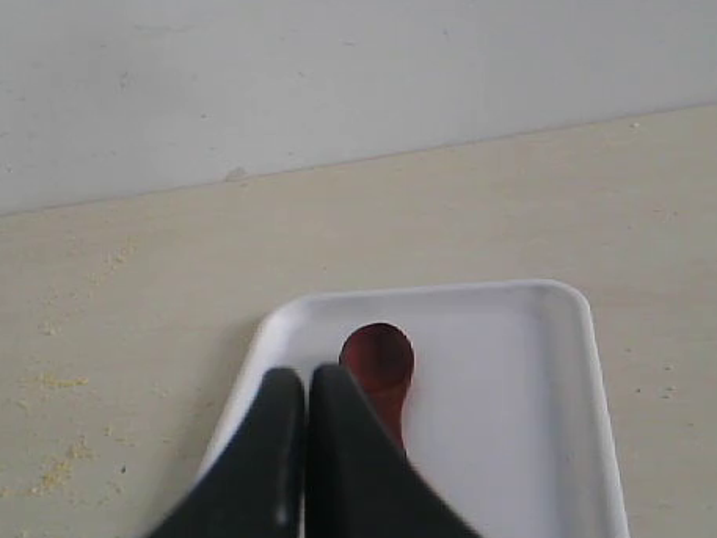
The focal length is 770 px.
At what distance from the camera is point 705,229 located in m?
0.495

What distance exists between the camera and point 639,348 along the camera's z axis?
420 mm

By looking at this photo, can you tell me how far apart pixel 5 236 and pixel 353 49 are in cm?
36.7

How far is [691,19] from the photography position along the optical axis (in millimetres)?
590

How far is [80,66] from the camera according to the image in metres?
0.645

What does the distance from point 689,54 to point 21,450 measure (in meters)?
0.549

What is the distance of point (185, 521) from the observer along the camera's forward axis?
2.99 inches

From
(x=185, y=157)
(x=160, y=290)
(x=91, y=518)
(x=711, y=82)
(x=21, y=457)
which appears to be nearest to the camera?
(x=91, y=518)

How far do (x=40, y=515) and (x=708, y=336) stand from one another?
14.12 inches

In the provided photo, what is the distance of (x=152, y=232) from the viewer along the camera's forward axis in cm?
64.9

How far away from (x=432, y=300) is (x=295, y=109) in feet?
0.833

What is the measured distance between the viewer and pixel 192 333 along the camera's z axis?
1.686 feet

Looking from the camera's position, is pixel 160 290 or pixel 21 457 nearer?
pixel 21 457

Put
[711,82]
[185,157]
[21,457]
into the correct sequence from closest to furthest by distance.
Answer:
[21,457], [711,82], [185,157]

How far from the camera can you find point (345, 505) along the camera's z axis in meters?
0.080

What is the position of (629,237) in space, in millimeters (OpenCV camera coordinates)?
(171, -21, 503)

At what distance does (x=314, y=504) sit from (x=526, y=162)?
1.804 ft

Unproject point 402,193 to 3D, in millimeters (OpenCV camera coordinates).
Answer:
(35, -60, 616)

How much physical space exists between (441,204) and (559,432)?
242mm

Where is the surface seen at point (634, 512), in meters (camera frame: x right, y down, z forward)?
(0.114, 0.101, 0.341)

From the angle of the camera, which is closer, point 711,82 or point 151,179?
point 711,82

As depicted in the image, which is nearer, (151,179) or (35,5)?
(35,5)

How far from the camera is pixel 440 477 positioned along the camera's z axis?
0.375 meters
